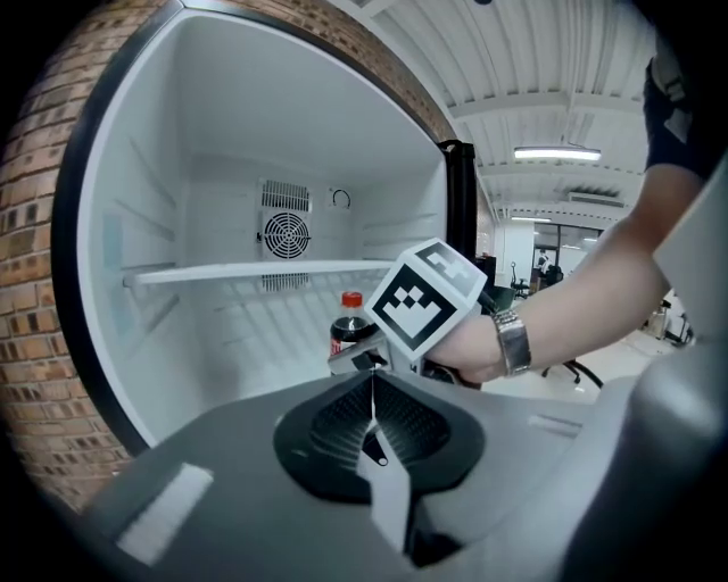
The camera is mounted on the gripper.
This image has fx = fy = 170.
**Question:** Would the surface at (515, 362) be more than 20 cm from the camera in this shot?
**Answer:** No

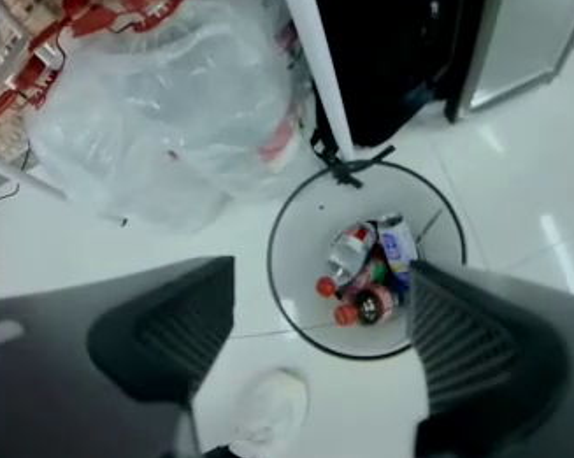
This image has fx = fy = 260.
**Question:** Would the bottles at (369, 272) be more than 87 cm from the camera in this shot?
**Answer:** No

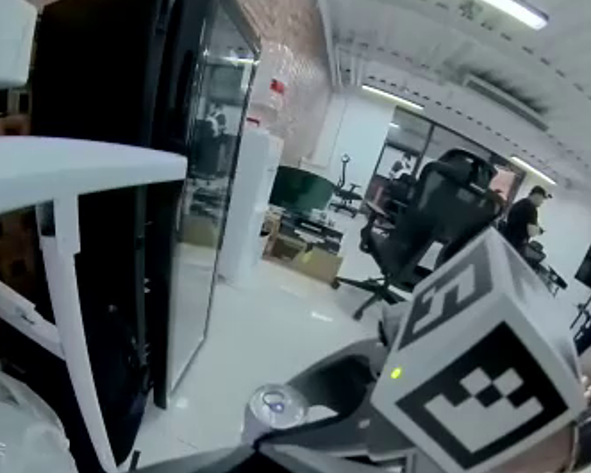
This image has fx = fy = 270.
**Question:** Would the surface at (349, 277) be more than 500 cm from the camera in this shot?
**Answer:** No

